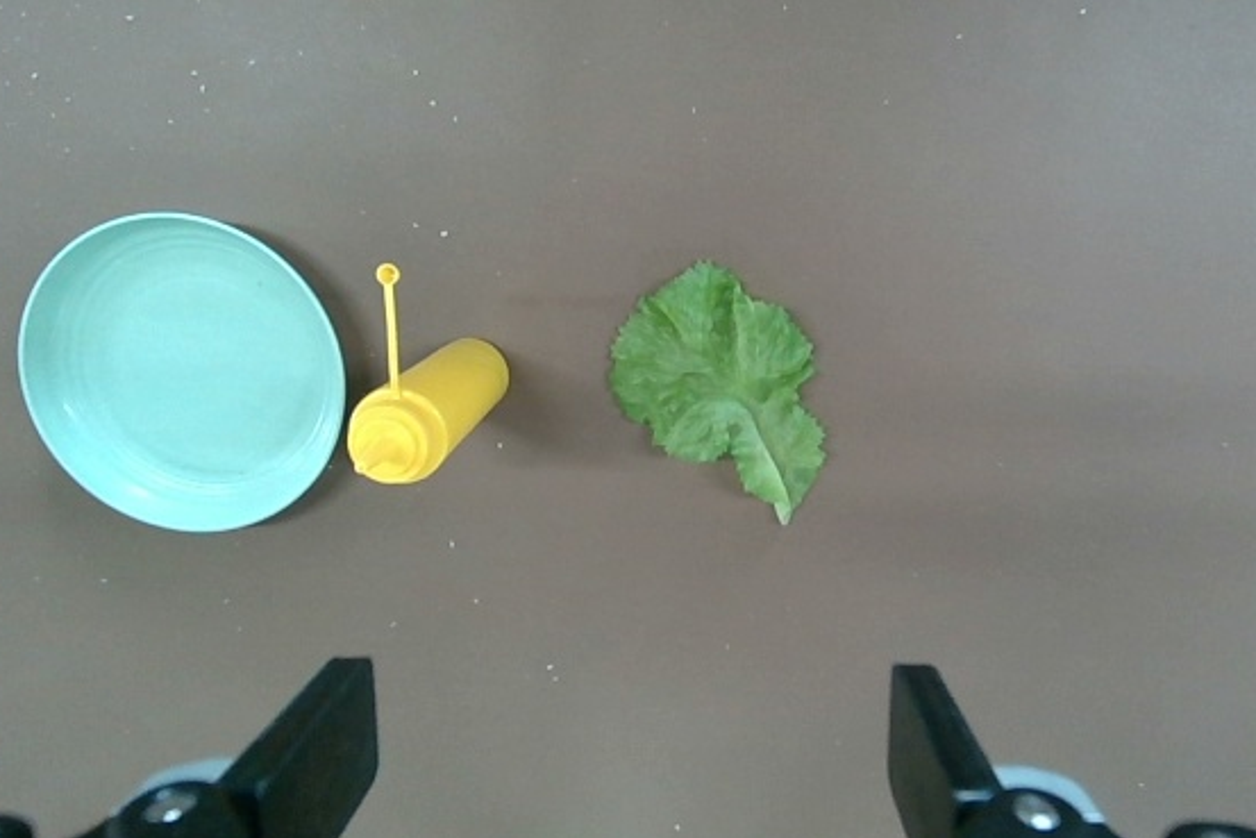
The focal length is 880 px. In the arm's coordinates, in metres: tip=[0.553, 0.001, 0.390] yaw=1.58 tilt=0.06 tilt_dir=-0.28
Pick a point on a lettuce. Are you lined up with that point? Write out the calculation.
Lettuce: pixel (709, 362)
Going straight down, the gripper lands at: (684, 356)
Gap right in the image ≈ 0.015 m
Gap up in the image ≈ -0.004 m
Image right, in the arm's axes = (cos(yaw), sin(yaw)) = (cos(1.58), sin(1.58)) = (-0.009, 1.000)
Image up, in the arm's axes = (-sin(yaw), cos(yaw)) = (-1.000, -0.009)
Move = gap right × image right + gap up × image up = 0.015 × (-0.009, 1.000) + (-0.004) × (-1.000, -0.009) = (0.004, 0.015) m
New position = tip + move = (0.553, 0.001) + (0.004, 0.015) = (0.557, 0.016) m
Length of the move = √(0.004² + 0.015²) = 0.016 m
Lined up (within 0.02 m)? 0.016 < 0.02, so yes
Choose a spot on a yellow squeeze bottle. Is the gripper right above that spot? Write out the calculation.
Yellow squeeze bottle: pixel (412, 419)
Going straight down, the gripper lands at: (684, 356)
Gap right in the image ≈ -0.124 m
Gap up in the image ≈ -0.006 m
Image right, in the arm's axes = (cos(yaw), sin(yaw)) = (cos(1.58), sin(1.58)) = (-0.009, 1.000)
Image up, in the arm's axes = (-sin(yaw), cos(yaw)) = (-1.000, -0.009)
Move = gap right × image right + gap up × image up = -0.124 × (-0.009, 1.000) + (-0.006) × (-1.000, -0.009) = (0.007, -0.124) m
New position = tip + move = (0.553, 0.001) + (0.007, -0.124) = (0.560, -0.123) m
Length of the move = √(0.007² + (-0.124)²) = 0.124 m
Lined up (within 0.02 m)? 0.124 ≥ 0.02, so no
